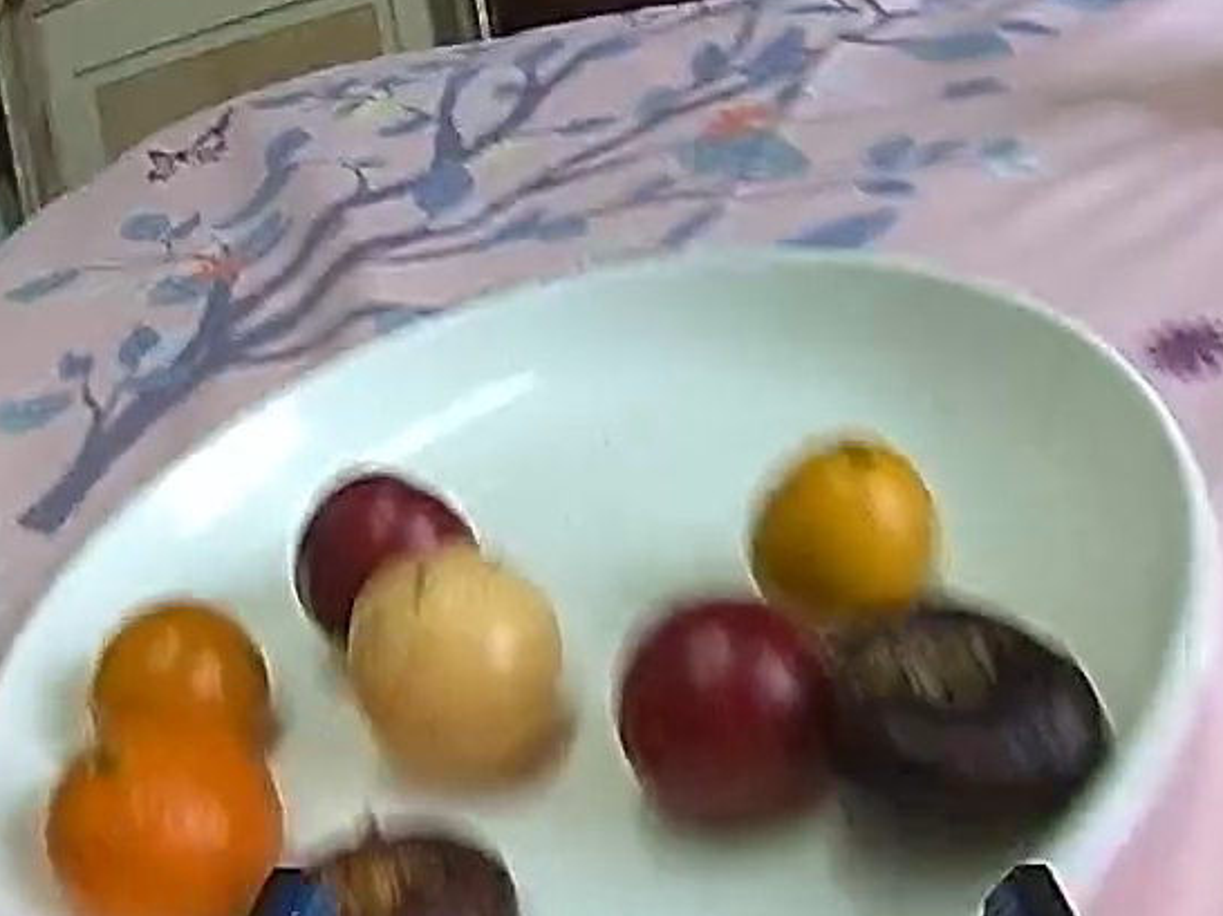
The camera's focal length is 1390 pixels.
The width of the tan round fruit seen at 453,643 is 0.04 m.
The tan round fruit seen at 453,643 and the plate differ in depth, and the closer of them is the tan round fruit.
